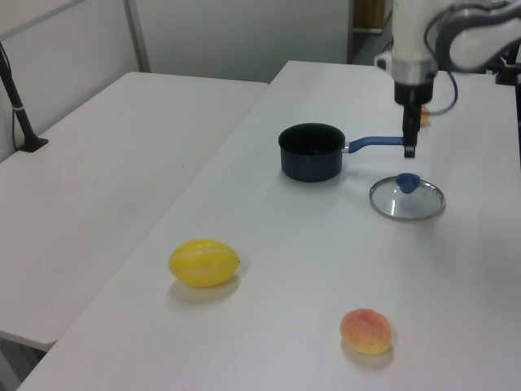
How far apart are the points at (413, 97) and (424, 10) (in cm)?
17.0
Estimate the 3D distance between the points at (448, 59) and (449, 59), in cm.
0.3
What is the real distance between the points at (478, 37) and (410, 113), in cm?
23.2
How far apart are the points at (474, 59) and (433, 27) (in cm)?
11.9
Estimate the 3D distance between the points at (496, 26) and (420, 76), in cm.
17.9
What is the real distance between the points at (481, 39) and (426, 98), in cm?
20.3
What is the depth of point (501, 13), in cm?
77.6
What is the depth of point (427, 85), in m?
0.96
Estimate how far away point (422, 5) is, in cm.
85.9
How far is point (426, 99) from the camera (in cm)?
98.3
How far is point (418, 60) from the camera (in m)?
0.92
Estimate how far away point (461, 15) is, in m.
0.80
